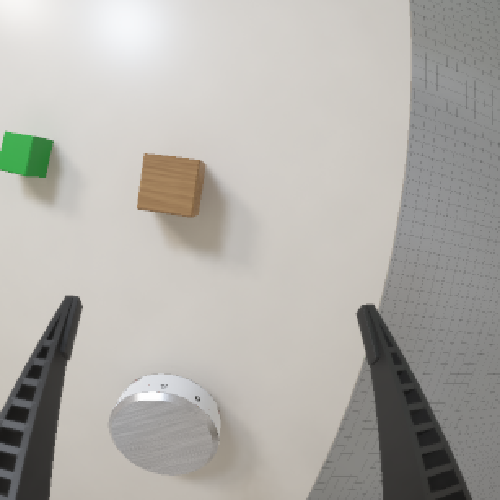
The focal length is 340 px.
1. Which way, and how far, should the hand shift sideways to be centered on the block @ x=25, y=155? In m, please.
0.132m to the left
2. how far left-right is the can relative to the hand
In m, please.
0.033m to the left
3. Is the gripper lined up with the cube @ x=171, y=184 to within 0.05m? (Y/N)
Y
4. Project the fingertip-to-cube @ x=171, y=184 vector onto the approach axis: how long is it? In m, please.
0.091m
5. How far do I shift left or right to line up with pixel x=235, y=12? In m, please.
0.012m to the right
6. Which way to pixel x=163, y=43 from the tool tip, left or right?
Left
